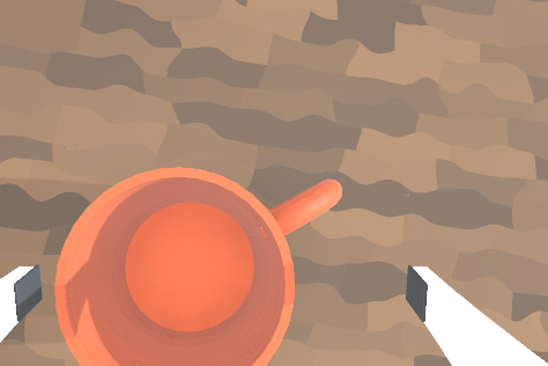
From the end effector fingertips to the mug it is 116 millimeters.
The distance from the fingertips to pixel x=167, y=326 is 121 millimeters.
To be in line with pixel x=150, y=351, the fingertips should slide 32 millimeters left.
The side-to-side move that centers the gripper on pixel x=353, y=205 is 65 millimeters right.
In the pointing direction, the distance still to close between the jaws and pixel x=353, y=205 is 127 millimeters.
